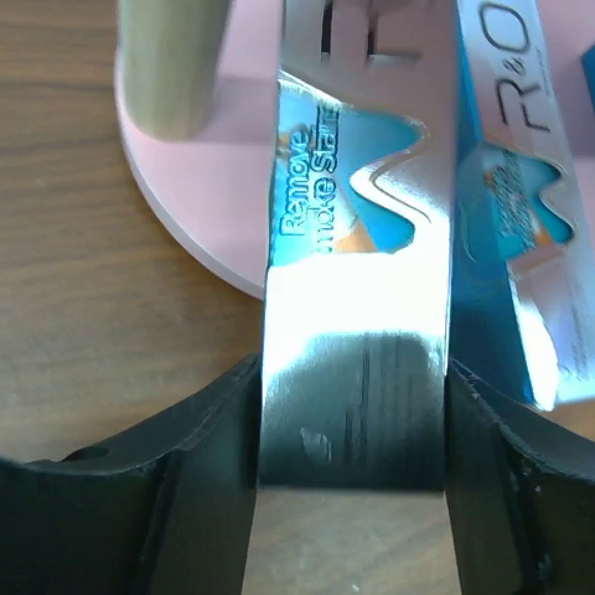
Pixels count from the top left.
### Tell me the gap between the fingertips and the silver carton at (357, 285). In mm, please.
38 millimeters

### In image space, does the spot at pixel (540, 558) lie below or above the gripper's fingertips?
below

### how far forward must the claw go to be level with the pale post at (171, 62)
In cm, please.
6.9 centimeters

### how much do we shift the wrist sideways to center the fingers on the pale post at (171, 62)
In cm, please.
5.5 centimeters to the left

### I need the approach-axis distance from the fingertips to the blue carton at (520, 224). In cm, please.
6.3 centimeters

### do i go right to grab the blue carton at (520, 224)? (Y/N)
Y

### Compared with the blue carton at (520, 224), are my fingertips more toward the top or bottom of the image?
bottom

